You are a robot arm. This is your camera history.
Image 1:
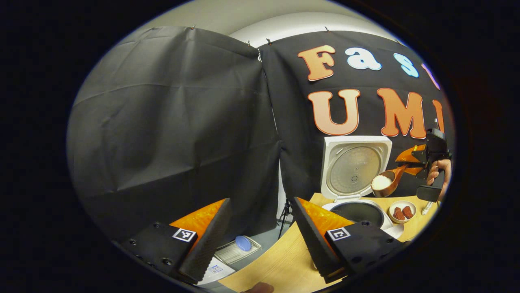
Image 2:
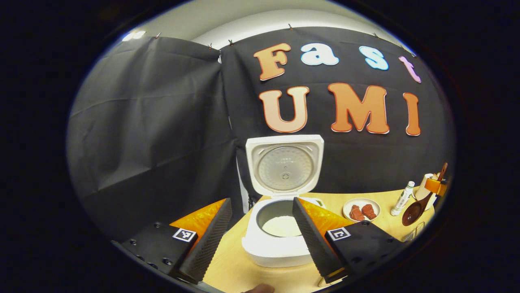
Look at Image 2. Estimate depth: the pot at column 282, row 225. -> Somewhere near 40.2cm.
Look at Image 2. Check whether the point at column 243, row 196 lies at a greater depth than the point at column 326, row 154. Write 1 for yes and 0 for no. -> 1
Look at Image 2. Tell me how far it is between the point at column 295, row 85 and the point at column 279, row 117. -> approx 24.3cm
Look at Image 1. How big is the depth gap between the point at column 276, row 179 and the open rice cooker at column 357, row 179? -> 68.7cm farther.
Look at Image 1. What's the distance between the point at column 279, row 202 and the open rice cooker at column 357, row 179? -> I'd say 94.0cm.
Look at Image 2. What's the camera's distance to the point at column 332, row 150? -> The depth is 61.9cm.
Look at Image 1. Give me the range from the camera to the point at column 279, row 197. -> Its depth is about 111.9cm.
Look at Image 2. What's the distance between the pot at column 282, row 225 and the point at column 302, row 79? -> I'd say 81.2cm.
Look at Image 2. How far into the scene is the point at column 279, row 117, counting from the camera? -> About 75.0cm.
